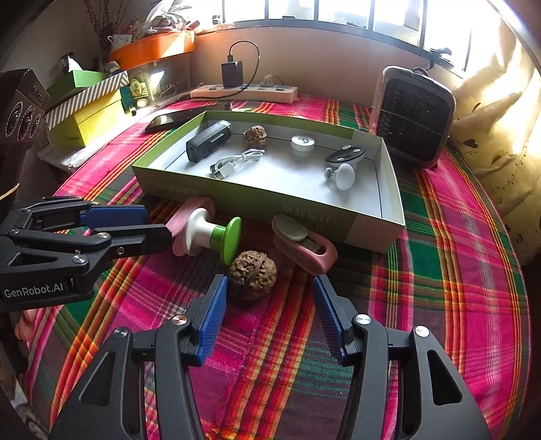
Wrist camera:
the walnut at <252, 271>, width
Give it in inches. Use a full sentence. In reality, the walnut at <252, 271> is 1.1 in wide.
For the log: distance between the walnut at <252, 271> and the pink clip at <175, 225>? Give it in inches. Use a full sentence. A string stretched from the walnut at <252, 271> to the pink clip at <175, 225> would measure 2.5 in.
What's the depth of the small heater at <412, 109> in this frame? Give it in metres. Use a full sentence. The small heater at <412, 109> lies at roughly 0.186 m from the camera.
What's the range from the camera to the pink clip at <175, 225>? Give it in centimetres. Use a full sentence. From the viewpoint of this photo, the pink clip at <175, 225> is 13.5 cm away.
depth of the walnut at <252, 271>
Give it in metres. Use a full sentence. The range from the camera to the walnut at <252, 271> is 0.118 m.
